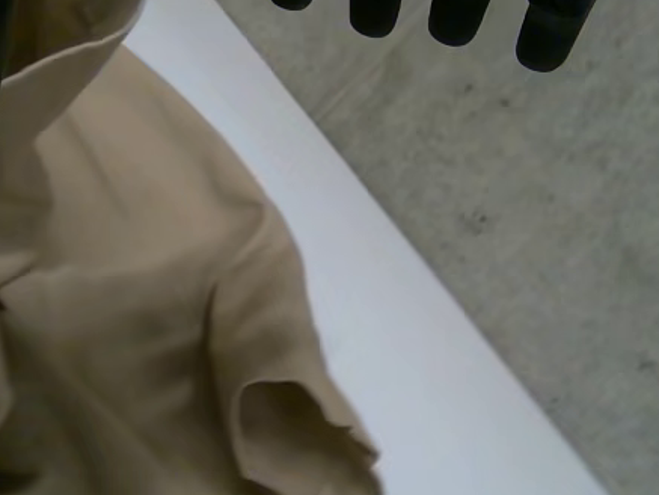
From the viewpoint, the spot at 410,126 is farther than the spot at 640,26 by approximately 100 mm.
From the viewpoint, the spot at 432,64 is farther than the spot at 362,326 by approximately 123 mm.
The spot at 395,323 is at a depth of 551 mm.
